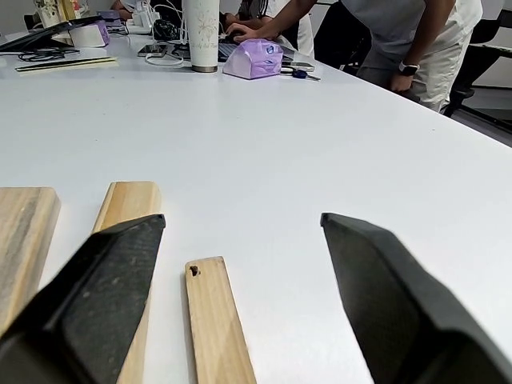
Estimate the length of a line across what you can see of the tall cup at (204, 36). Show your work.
Real size: about 6.5 cm
Edge pixels: (188, 36), (218, 36)
Apparent size = 218 - 188 = 30 px
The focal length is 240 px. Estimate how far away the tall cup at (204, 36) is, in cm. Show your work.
Depth = focal length * real size / apparent size = 240 * 6.5 / 30 = 52.0 cm
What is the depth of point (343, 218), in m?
0.09
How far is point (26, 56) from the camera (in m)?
0.60
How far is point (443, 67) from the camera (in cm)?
93.5
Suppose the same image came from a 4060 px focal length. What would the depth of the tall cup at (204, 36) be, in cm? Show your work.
Depth = focal length * real size / apparent size = 4060 * 6.5 / 30 = 879.7 cm
